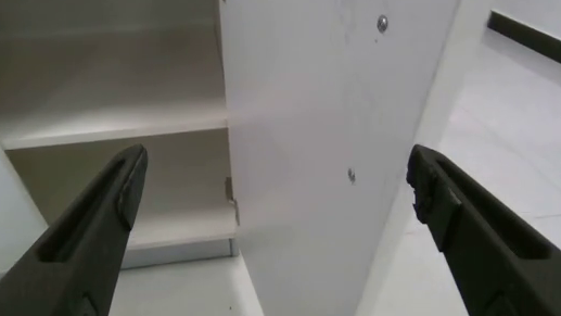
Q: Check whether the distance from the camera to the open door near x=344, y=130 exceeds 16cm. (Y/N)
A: Y
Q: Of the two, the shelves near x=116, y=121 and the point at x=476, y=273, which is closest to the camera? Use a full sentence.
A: Comparing the shelves near x=116, y=121 with the point at x=476, y=273, the nearer to the camera is the point at x=476, y=273.
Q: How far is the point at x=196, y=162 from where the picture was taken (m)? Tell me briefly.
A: The point at x=196, y=162 is at a depth of 0.891m.
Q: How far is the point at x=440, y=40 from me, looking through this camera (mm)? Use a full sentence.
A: Seen from the camera, the point at x=440, y=40 lies at a depth of 151mm.
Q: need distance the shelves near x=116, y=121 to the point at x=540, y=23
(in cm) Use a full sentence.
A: distance from the shelves near x=116, y=121 to the point at x=540, y=23 is roughly 185.0cm
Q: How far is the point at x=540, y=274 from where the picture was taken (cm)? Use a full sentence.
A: The distance between the lens and the point at x=540, y=274 is 7.7cm.
